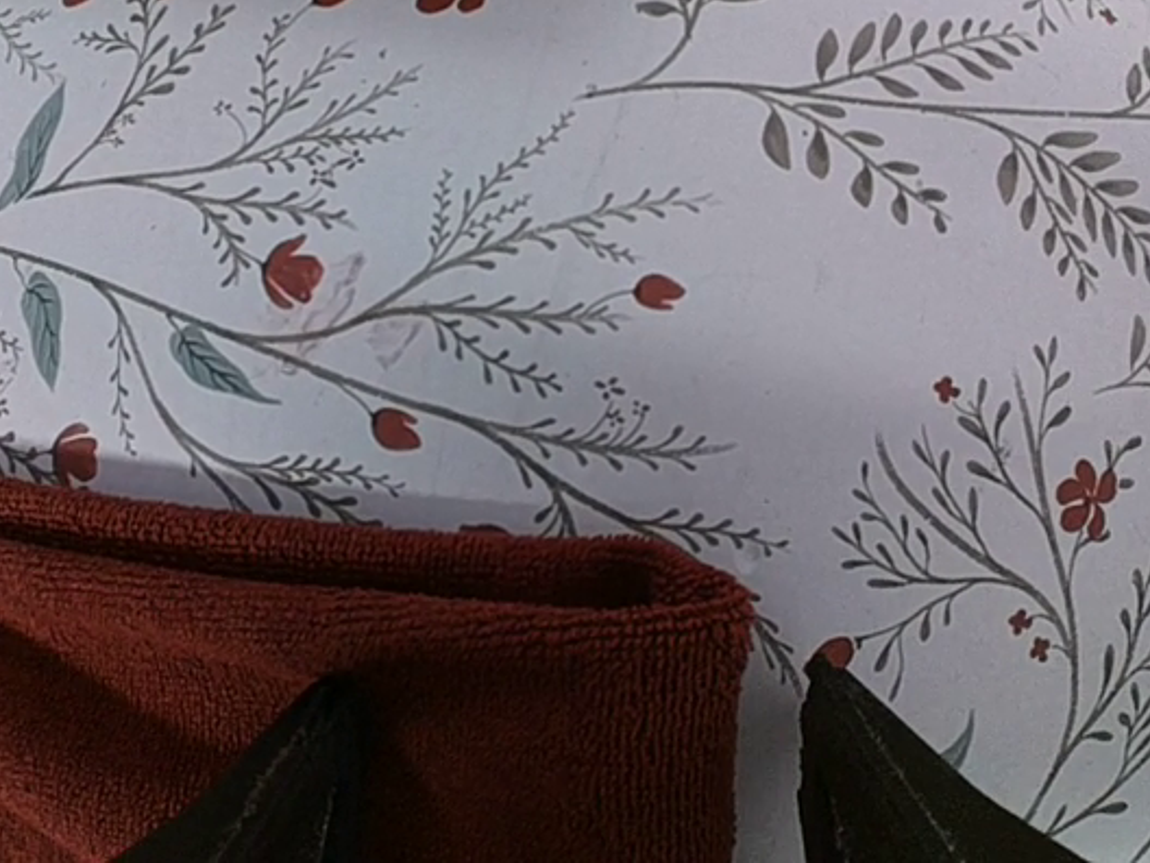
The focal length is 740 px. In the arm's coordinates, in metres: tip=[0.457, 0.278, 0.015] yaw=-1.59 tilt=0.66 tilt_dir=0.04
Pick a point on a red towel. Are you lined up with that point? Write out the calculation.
Red towel: at (79, 650)
Spot straight below the gripper: (579, 715)
Error right in the picture: about -0.077 m
Error up in the picture: about 0.004 m
Picture right, in the arm's axes = (cos(yaw), sin(yaw)) = (cos(-1.59), sin(-1.59)) = (-0.019, -1.000)
Picture up, in the arm's axes = (-sin(yaw), cos(yaw)) = (1.000, -0.019)
Move = error right * picture right + error up * picture up = -0.077 * (-0.019, -1.000) + 0.004 * (1.000, -0.019) = (0.005, 0.077) m
New position = tip + move = (0.457, 0.278) + (0.005, 0.077) = (0.462, 0.355) m
Distance to move = sqrt(0.005^2 + 0.077^2) = 0.077 m
Lined up (within 0.02 m)? 0.077 >= 0.02, so no
